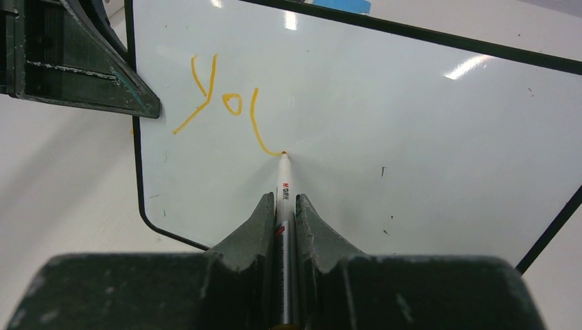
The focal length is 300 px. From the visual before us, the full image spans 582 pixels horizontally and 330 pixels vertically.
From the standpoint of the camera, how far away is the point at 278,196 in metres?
0.141

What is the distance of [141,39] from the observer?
7.72 inches

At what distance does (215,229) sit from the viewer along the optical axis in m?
0.257

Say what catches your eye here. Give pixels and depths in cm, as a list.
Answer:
- board (412, 137): 17.8 cm
- white marker (285, 200): 13.7 cm

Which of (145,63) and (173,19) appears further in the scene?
(145,63)

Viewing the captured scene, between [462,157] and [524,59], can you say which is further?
[462,157]

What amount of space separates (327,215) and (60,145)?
13.23 inches

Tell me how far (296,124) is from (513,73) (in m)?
0.120

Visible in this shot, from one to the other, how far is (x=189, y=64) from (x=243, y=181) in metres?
0.090

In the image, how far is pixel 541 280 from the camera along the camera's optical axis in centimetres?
28.0

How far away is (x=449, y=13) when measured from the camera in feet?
1.470

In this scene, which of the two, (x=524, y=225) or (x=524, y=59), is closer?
(x=524, y=59)

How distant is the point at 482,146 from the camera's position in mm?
169

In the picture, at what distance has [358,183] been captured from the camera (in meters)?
0.202

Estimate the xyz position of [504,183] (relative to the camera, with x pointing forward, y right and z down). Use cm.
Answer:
(17.5, 12.8, 1.1)

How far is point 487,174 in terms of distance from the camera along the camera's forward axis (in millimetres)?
176

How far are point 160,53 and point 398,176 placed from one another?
0.177 m

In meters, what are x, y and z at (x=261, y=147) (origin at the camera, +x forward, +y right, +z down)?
(0.209, -0.020, -0.013)
